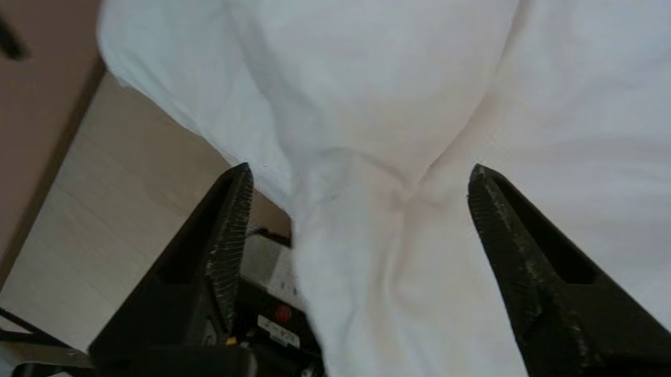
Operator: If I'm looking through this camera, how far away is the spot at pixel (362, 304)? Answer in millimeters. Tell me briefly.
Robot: The camera is 221 mm from the spot at pixel (362, 304).
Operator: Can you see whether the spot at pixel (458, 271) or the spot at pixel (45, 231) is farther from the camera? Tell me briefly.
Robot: Probably the spot at pixel (45, 231).
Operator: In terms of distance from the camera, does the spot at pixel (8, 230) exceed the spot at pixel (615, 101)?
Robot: yes
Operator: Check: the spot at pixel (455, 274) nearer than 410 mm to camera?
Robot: yes
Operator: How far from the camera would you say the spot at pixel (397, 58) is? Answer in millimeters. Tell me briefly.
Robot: It's roughly 221 mm from the lens.
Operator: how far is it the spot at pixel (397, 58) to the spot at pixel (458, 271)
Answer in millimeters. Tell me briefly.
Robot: Straight line: 139 mm.
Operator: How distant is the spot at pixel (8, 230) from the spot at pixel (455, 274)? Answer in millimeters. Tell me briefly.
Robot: About 1757 mm, straight-line.
